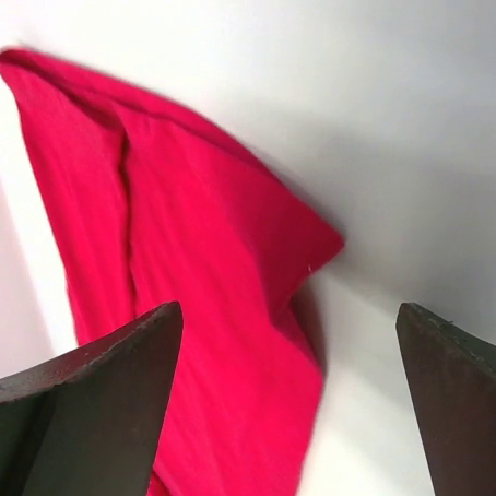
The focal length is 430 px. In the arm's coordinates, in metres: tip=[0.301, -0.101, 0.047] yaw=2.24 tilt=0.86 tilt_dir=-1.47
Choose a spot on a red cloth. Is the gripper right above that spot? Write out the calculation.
Red cloth: pixel (164, 212)
Going straight down, the gripper lands at: (345, 281)
Offset right in the image ≈ -0.124 m
Offset up in the image ≈ 0.000 m
Image right, in the arm's axes = (cos(yaw), sin(yaw)) = (cos(2.24), sin(2.24)) = (-0.620, 0.784)
Image up, in the arm's axes = (-sin(yaw), cos(yaw)) = (-0.784, -0.620)
Move = offset right · image right + offset up · image up = -0.124 · (-0.620, 0.784) + 0.000 · (-0.784, -0.620) = (0.077, -0.097) m
Target = tip + move = (0.301, -0.101) + (0.077, -0.097) = (0.378, -0.198) m
Distance to move = √(0.077² + (-0.097)²) = 0.124 m
Lined up (within 0.02 m)? 0.124 ≥ 0.02, so no
